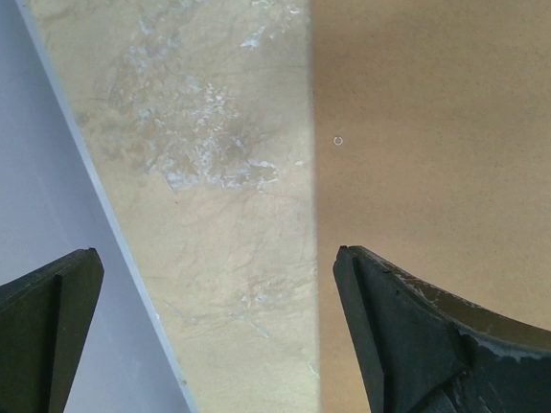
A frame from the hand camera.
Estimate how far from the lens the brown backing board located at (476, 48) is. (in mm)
Close to 187 millimeters.

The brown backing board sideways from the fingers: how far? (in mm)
115 millimeters to the right or so.

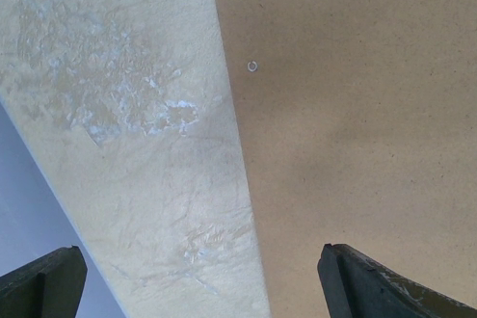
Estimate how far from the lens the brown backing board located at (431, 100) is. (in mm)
Close to 175 millimeters.

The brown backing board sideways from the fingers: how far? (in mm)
95 millimeters to the right or so.

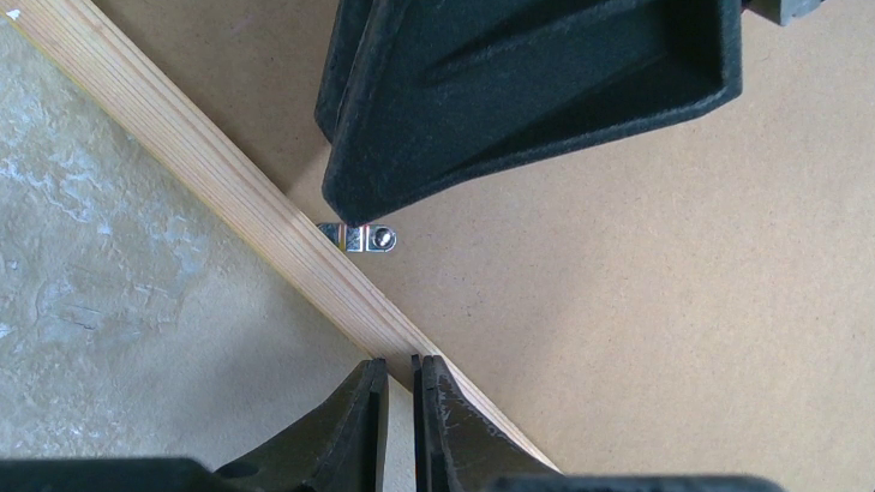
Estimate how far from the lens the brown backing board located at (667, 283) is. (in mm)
Close to 204 millimeters.

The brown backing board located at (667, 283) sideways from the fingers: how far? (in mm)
102 millimeters to the right or so.

